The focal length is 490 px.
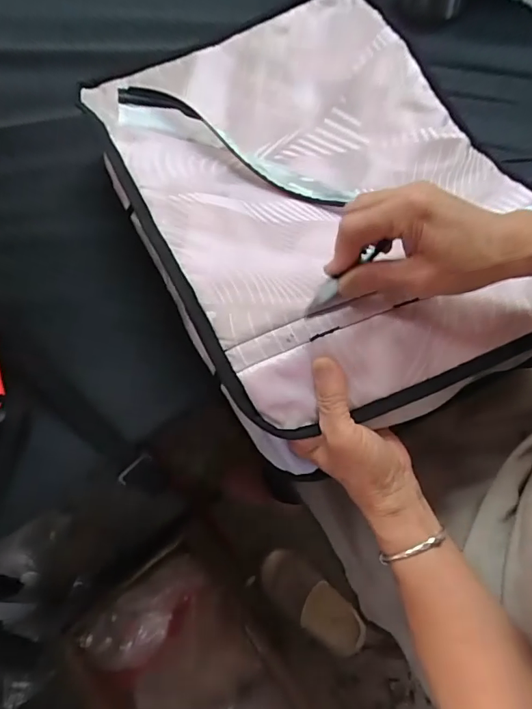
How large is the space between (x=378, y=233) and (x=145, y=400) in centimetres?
27.5

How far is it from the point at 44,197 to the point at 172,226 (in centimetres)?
29.8

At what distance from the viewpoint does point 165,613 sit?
771 millimetres

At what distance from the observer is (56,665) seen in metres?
0.80

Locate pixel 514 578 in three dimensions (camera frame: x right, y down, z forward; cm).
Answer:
(20.0, 18.0, 37.4)

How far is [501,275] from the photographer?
1.043 feet

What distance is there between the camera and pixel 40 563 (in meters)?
0.82

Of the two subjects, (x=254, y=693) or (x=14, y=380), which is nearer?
(x=14, y=380)

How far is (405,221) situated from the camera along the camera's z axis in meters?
0.31

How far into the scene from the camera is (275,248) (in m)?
0.42

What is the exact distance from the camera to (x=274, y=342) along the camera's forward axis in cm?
35.1

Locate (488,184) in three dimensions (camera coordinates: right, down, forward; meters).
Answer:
(0.226, -0.171, 0.490)

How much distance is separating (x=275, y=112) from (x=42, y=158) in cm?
31.4

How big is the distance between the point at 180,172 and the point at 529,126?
0.48 metres

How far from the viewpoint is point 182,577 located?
812 mm

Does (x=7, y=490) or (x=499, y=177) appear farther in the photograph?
(x=499, y=177)

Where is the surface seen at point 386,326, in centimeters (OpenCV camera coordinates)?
(9.2, -2.1, 36.9)

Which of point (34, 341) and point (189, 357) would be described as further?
point (189, 357)

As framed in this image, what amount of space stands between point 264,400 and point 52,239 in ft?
1.21

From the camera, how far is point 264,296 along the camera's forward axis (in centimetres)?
37.0

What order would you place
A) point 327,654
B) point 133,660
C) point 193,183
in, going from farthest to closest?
point 327,654
point 133,660
point 193,183

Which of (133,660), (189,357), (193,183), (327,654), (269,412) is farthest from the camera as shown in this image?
(327,654)

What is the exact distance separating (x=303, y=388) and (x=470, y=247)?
0.15 m
